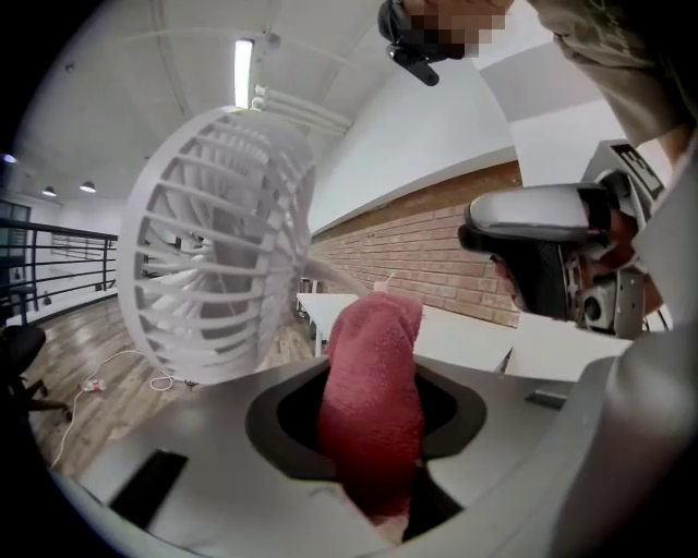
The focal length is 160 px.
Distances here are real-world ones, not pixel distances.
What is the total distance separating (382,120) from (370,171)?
52.0 cm

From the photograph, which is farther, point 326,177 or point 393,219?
point 326,177

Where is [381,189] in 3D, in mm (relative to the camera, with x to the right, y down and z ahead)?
(117, -576, 1049)

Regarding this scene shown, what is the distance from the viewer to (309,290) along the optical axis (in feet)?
7.802

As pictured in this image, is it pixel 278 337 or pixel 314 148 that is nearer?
pixel 278 337

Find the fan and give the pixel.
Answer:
(219, 250)

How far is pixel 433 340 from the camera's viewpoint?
1.329ft

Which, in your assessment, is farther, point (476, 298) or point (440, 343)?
point (476, 298)

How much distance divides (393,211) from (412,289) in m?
0.574

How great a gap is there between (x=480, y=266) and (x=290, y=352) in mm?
1710

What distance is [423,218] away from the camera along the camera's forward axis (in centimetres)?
89.3

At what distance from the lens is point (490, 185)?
22.26 inches

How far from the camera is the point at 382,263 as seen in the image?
3.913 feet

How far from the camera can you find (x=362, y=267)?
141.9 centimetres

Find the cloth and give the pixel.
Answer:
(371, 361)

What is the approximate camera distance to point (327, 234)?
233.3cm

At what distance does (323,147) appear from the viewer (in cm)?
243.6

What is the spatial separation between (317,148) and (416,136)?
2.503m

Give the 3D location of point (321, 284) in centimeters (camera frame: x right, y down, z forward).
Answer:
(-61.8, 17.2, 232.8)
